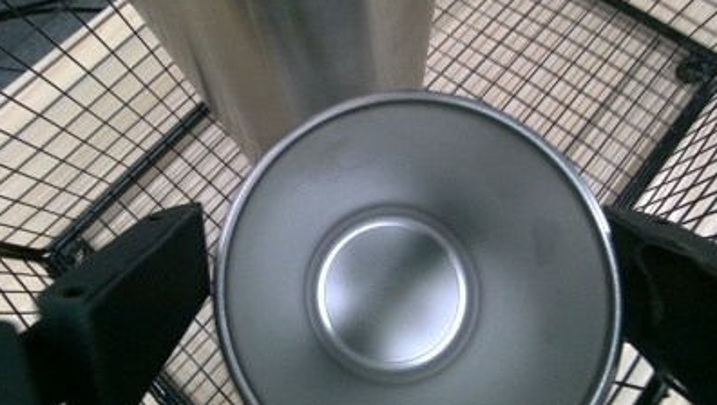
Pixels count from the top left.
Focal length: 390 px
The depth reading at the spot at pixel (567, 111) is 8.4 inches.
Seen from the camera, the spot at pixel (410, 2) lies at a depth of 3.8 inches.
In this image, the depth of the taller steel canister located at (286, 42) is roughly 3.5 inches.
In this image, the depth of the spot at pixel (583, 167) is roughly 8.0 inches.
